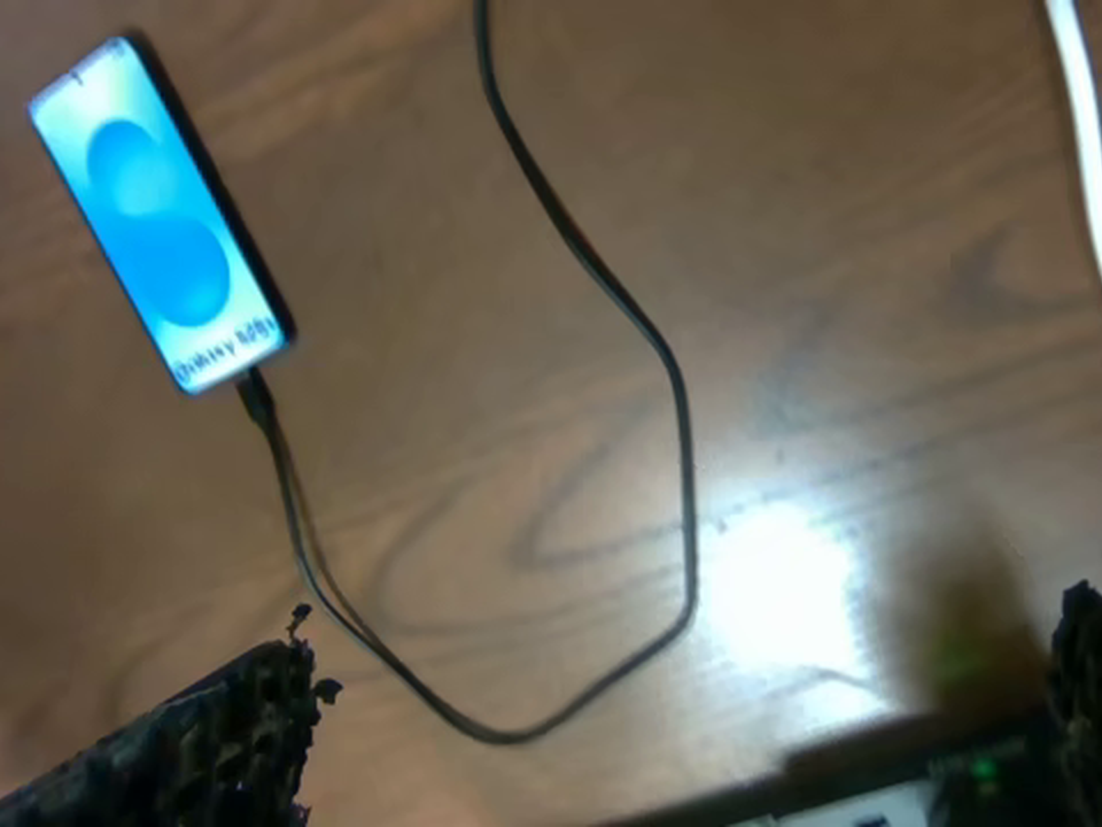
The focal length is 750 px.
What depth would a depth sensor at the camera report for the phone?
A: 20 cm
B: 61 cm
C: 35 cm
D: 12 cm

C: 35 cm

I need the length of the phone.
A: 16 cm
B: 31 cm

A: 16 cm

